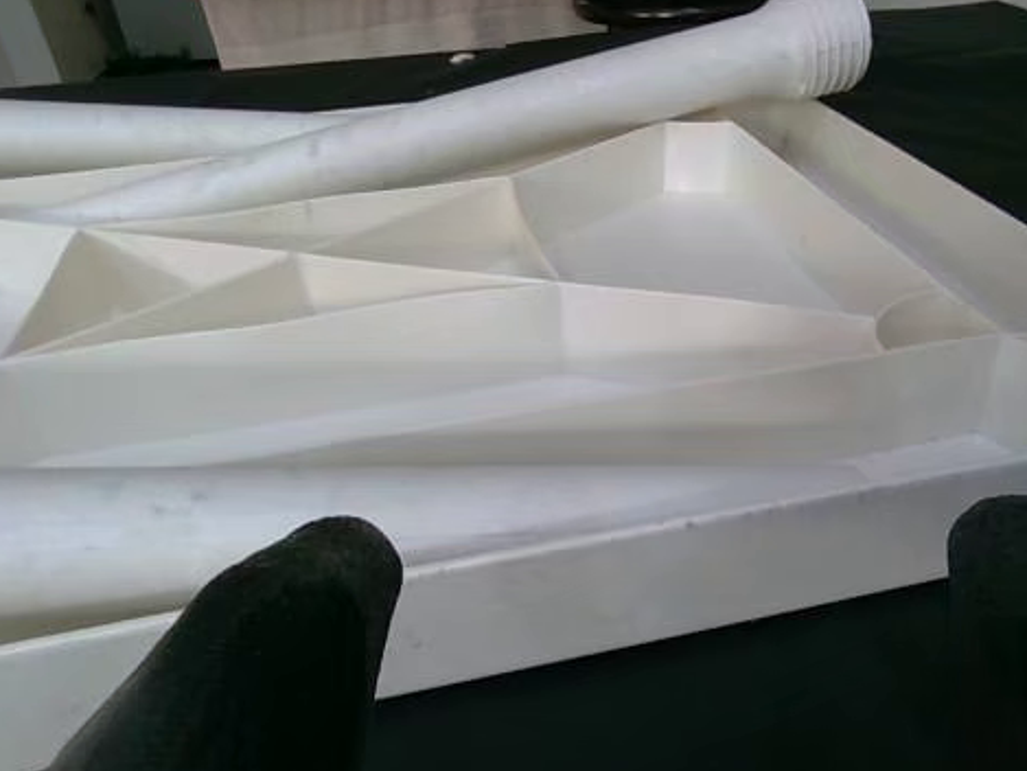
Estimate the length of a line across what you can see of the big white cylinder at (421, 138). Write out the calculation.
True span ≈ 31.2 cm
Edge pixels: (87, 222), (869, 27)
Apparent span = √((869 − 87)² + (222 − 27)²) = 806 px
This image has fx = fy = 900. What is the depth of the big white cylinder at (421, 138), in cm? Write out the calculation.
Depth = focal length × true span / apparent span = 900 × 31.2 / 806 = 34.8 cm
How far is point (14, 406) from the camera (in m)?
0.22
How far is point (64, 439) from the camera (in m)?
0.23
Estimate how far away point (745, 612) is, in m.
0.18
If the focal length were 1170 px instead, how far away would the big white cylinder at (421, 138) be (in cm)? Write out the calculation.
Depth = focal length × true span / apparent span = 1170 × 31.2 / 806 = 45.3 cm
